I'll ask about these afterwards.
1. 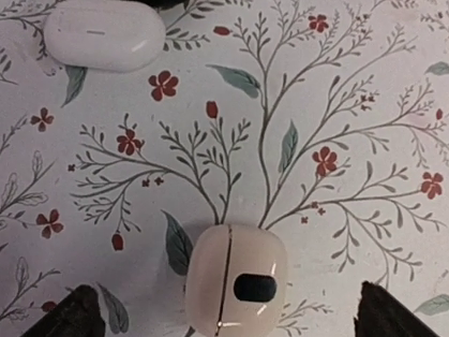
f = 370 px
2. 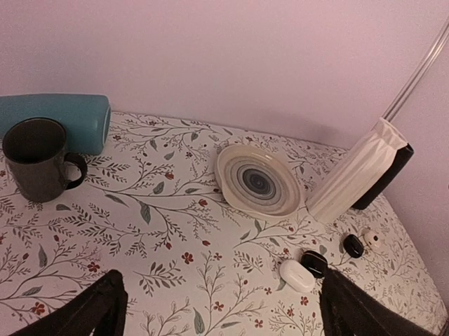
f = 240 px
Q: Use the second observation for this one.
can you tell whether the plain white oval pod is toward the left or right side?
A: Right
